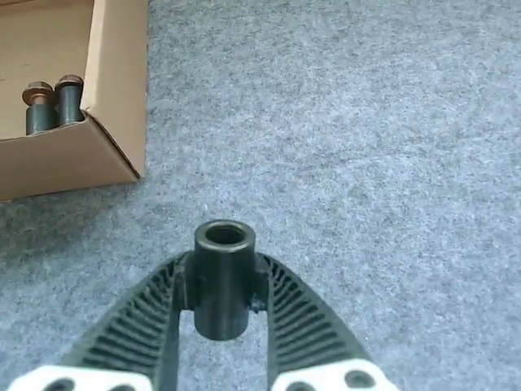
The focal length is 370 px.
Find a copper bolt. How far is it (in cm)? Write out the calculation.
Position in the image: (38, 93)
Opposite edges: (37, 81), (39, 103)
Apparent size = sqrt((39 - 37)^2 + (103 - 81)^2) = 22 px
Real size ≈ 1.5 cm
Distance = focal length * real size / apparent size = 370 * 1.5 / 22 = 25.2 cm
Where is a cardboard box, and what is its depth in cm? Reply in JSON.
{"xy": [93, 40], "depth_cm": 18.0}
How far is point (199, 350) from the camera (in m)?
0.176
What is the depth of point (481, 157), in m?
0.206
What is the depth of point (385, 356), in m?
0.167
